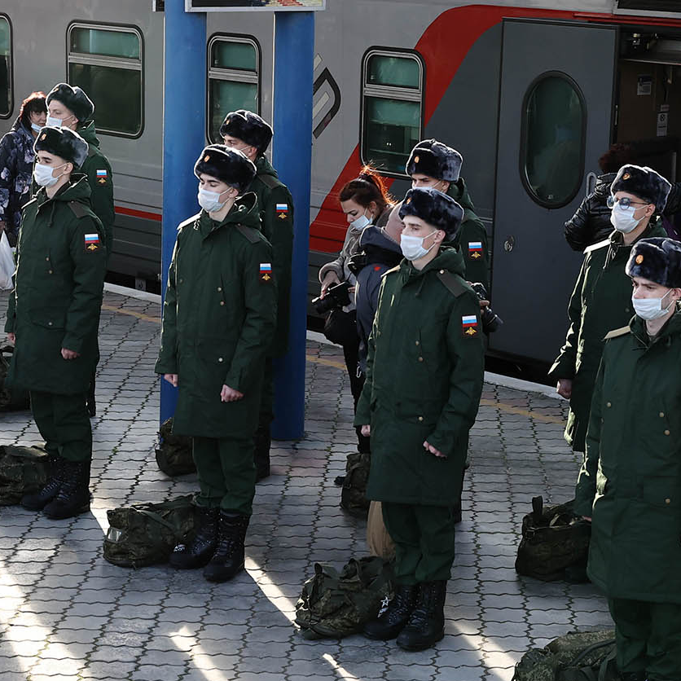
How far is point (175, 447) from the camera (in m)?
10.305
